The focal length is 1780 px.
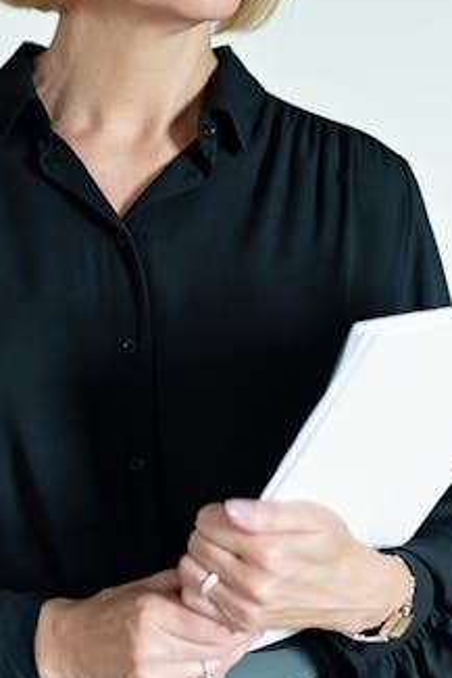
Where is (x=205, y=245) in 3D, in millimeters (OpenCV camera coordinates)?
(-15, -66, 1259)

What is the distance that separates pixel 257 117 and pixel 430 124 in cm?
175

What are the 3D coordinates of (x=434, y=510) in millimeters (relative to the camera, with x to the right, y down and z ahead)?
(153, 125, 1322)

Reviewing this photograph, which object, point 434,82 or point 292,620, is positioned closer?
point 292,620

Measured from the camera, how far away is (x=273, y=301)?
49.3 inches

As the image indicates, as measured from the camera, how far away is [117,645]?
1.11 meters

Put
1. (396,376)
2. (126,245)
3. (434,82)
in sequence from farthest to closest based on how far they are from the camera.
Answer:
(434,82) > (126,245) > (396,376)

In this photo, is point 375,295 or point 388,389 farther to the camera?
point 375,295

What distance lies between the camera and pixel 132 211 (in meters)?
1.26

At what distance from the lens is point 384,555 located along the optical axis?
3.85ft

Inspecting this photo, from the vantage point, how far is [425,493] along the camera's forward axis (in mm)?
1206

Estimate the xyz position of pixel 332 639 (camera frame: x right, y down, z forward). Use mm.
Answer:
(74, 208, 1252)

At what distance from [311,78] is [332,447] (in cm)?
194

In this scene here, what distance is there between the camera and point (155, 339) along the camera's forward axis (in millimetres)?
1243

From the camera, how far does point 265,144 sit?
4.26 feet

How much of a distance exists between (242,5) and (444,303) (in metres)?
0.29

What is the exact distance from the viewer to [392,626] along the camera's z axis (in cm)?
119

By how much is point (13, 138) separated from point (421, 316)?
1.28 ft

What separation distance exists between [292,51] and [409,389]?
1.91m

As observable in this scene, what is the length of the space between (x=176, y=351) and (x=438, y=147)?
1.86 meters

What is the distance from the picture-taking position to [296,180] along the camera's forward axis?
4.21 feet

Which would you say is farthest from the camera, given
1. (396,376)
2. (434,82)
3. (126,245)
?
(434,82)

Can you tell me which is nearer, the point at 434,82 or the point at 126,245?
the point at 126,245
